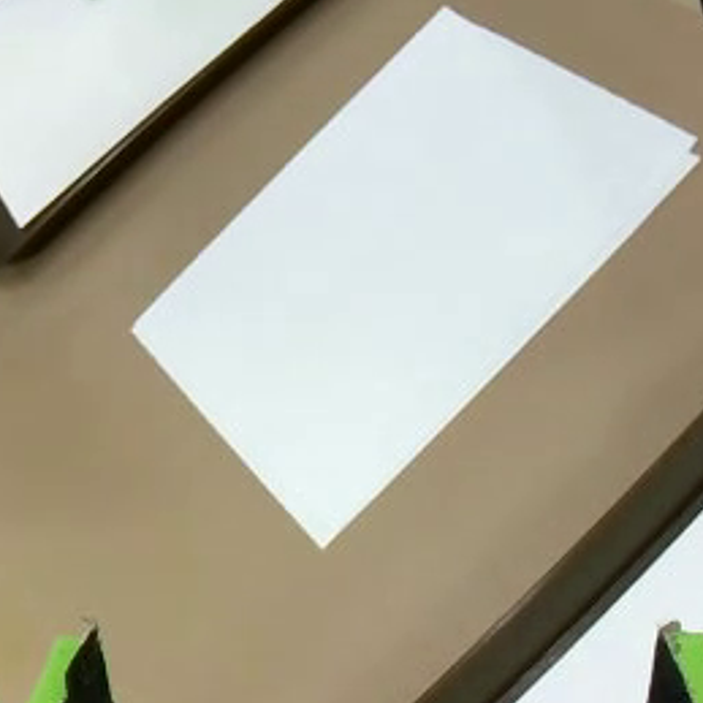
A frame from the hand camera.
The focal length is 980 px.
Prompt: Need to know how long the sheet at (476, 180) is before moving on. [millimeters] Roughly is fine. Tell me briefly.
Response: Estimated 302 millimetres.

Prompt: I'd like the distance from the camera to the sheet at (476, 180). [millimeters] Roughly is fine. Tell me briefly.
Response: 566 millimetres.

